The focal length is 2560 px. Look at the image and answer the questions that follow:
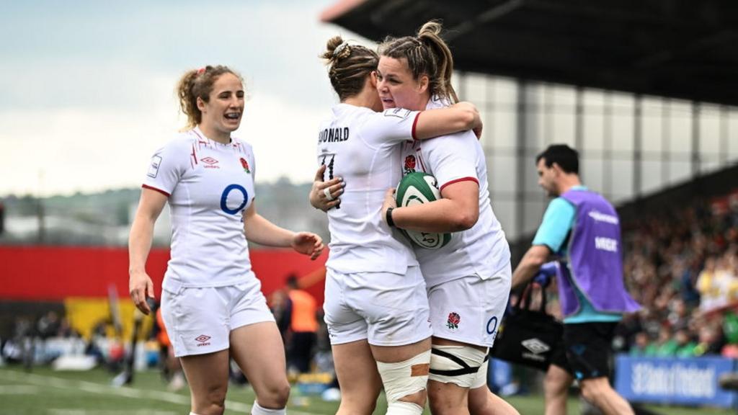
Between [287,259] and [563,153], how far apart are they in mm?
55724

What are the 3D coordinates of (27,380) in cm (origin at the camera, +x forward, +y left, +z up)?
(4475, 599, -304)

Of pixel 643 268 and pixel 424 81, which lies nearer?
pixel 424 81

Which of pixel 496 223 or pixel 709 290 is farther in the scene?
pixel 709 290

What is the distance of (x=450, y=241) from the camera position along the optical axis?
10.7 meters

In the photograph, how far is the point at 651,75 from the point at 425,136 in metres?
70.2

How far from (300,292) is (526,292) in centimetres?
2457

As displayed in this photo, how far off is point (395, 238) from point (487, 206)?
77cm

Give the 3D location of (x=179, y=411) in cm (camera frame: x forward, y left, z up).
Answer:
(2684, 199, -215)

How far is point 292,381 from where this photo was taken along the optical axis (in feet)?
152

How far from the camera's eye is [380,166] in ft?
34.7

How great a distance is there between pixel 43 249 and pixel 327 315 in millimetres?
64905

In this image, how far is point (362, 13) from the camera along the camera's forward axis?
64.2 meters

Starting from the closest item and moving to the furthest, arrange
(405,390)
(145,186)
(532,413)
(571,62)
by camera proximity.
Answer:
(405,390), (145,186), (532,413), (571,62)

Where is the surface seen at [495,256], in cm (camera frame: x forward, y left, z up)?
(1089, -54, -21)

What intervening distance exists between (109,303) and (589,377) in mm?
54320

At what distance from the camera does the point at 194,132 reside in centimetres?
1319

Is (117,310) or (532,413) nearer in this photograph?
(532,413)

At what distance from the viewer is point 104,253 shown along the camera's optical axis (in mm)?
74687

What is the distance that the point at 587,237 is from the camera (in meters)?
15.9

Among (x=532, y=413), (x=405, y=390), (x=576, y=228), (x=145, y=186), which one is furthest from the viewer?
(x=532, y=413)

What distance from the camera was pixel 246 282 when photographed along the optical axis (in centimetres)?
1311

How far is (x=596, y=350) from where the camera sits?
624 inches
